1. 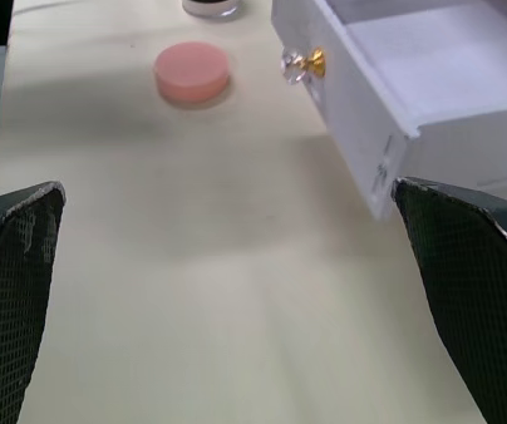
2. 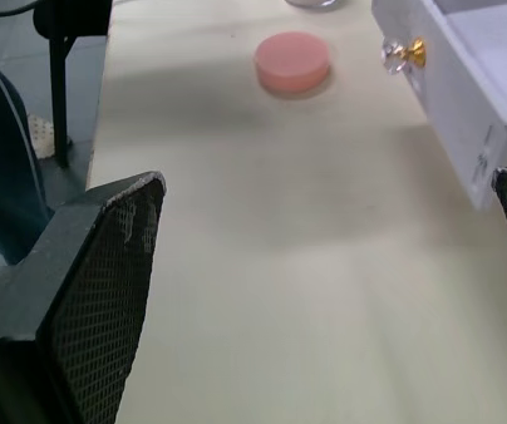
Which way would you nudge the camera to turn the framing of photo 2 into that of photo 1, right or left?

right

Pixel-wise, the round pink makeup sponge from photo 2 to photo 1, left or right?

left

